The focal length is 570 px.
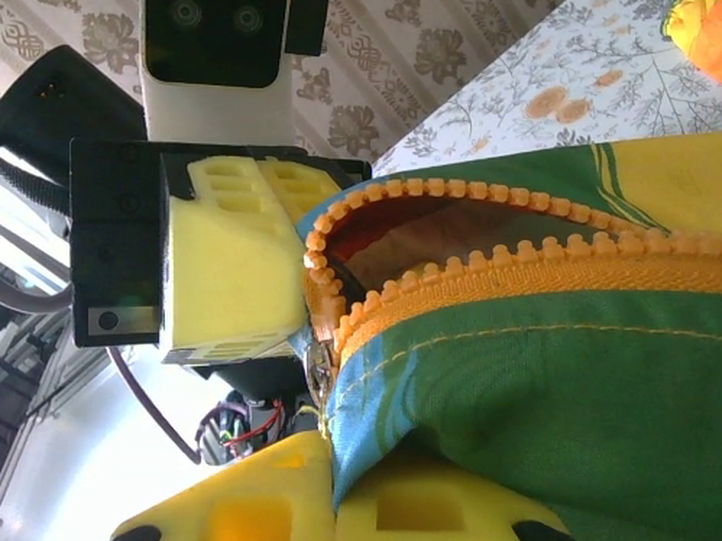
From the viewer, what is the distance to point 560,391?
0.072 metres

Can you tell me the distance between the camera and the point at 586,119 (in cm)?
45.6

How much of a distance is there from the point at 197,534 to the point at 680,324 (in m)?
0.064

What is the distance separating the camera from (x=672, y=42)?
44.7cm

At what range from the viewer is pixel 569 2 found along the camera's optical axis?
23.56 inches

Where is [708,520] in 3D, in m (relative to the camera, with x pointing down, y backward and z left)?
(0.033, -0.079, -0.046)

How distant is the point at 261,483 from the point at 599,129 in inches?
17.21

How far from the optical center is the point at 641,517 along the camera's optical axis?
0.256ft

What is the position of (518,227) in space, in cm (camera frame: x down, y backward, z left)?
(-0.7, -9.9, -2.7)

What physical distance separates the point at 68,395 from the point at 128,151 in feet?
2.679

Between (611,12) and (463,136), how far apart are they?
177 millimetres

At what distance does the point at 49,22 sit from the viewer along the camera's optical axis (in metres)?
0.595

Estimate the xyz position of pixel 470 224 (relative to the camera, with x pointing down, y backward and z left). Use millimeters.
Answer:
(-8, -100, -19)

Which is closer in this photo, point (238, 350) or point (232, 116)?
point (238, 350)

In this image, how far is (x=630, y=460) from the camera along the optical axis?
7.4cm

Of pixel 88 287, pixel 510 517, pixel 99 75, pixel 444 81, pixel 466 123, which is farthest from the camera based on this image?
pixel 444 81

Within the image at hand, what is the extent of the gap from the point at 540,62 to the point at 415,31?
18.1cm

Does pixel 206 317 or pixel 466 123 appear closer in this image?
pixel 206 317

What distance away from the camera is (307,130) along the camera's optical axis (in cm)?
71.0

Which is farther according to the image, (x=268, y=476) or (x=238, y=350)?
(x=238, y=350)

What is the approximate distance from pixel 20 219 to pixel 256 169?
0.826ft

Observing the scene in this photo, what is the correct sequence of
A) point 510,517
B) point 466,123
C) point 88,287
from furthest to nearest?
point 466,123 > point 88,287 > point 510,517

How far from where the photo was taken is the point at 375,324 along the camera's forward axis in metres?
0.081
